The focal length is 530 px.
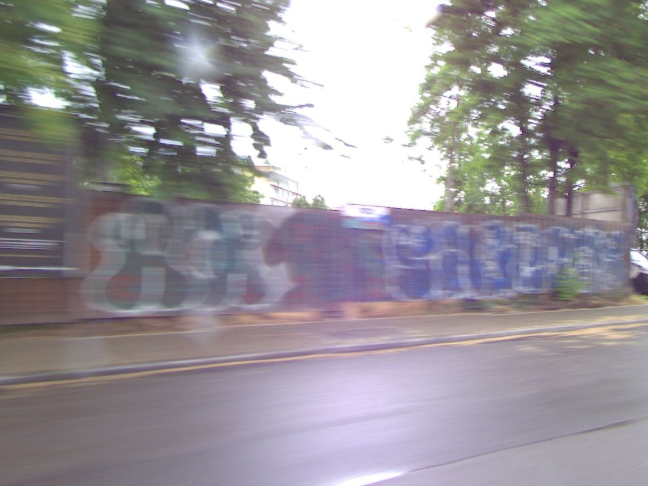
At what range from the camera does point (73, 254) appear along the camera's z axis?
8957 millimetres

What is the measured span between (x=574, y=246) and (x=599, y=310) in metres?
3.28

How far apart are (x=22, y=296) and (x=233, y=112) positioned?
4443mm

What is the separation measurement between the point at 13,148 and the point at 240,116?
11.7 feet

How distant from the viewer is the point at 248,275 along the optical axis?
10.3m

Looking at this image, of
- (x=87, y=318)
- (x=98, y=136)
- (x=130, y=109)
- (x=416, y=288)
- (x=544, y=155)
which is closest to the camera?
(x=98, y=136)

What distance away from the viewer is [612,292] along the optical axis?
15.0 meters

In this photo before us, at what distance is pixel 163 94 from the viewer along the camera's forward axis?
7.95m

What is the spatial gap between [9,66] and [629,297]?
15.3 m

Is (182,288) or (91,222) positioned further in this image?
(182,288)

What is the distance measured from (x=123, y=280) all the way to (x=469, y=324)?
6.19m

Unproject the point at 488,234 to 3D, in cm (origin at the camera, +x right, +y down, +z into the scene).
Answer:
(419, -21, 1309)

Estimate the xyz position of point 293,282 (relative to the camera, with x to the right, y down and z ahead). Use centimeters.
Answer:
(-61, 78, 1074)

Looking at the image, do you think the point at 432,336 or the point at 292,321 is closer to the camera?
the point at 432,336

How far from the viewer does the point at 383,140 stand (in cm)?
2811

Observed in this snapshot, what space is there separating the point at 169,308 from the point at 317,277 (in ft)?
9.86

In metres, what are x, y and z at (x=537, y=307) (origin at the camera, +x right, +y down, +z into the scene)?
(4.93, 1.43, 11.85)

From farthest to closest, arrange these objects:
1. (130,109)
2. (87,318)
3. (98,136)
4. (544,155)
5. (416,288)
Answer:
(544,155), (416,288), (130,109), (87,318), (98,136)

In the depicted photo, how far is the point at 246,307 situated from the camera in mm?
10355

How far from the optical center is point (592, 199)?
17.1 m

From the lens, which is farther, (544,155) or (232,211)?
(544,155)

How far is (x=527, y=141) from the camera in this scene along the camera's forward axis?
13.6 metres

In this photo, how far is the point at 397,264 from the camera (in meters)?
11.9
